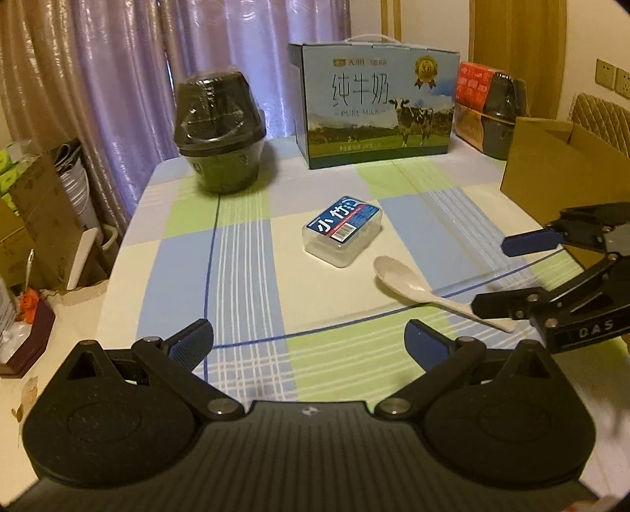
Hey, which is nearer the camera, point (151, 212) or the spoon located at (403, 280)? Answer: The spoon located at (403, 280) is closest.
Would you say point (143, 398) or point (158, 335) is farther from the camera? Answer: Point (158, 335) is deeper.
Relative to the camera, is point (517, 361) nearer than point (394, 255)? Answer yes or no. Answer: Yes
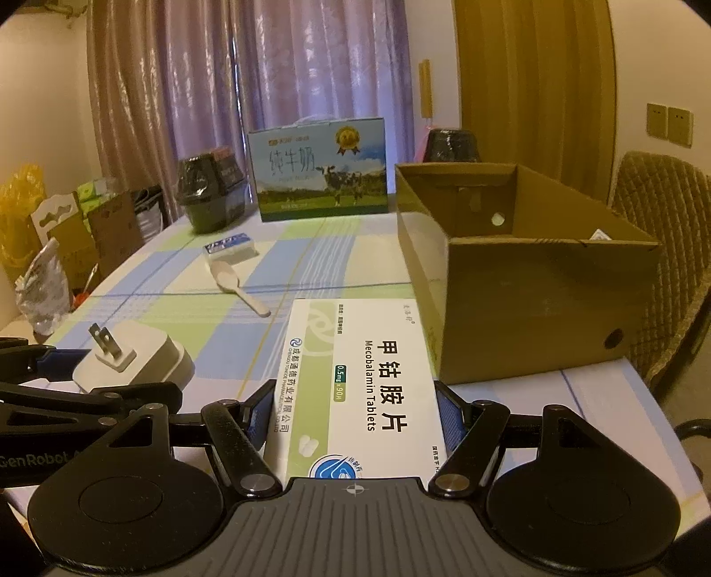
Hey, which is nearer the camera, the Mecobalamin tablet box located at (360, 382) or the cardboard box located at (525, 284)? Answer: The Mecobalamin tablet box is closest.
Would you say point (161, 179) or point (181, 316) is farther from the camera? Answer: Point (161, 179) is deeper.
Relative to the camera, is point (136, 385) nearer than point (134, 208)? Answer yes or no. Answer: Yes
